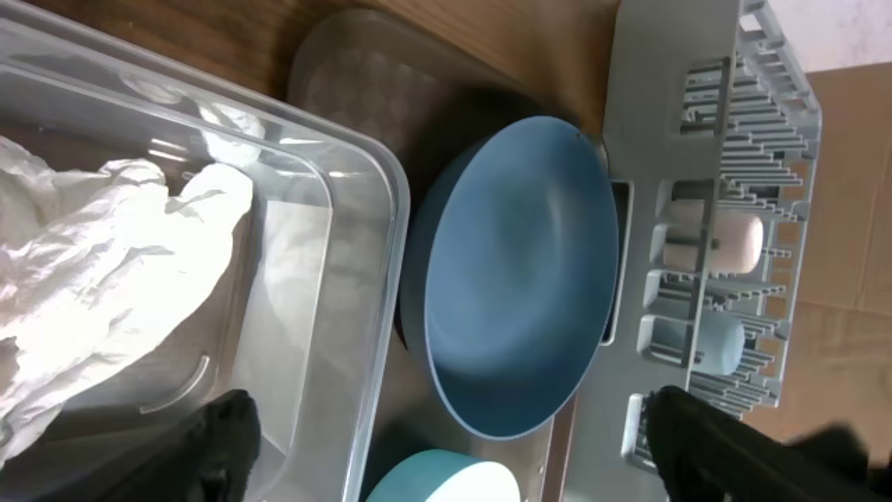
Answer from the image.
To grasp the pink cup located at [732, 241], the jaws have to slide right.
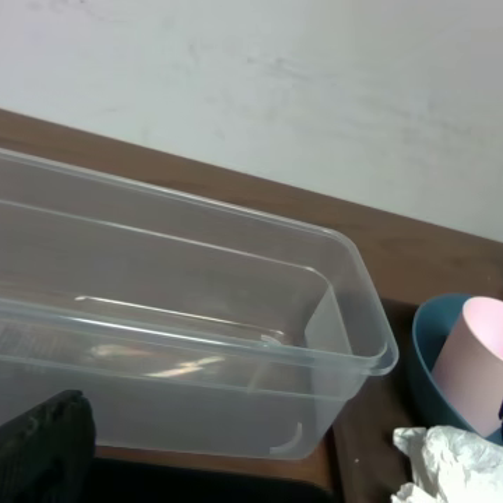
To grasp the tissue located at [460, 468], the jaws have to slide right.
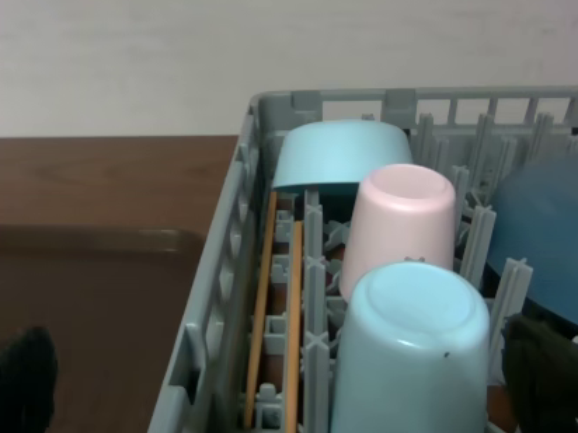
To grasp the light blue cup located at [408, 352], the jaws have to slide right.
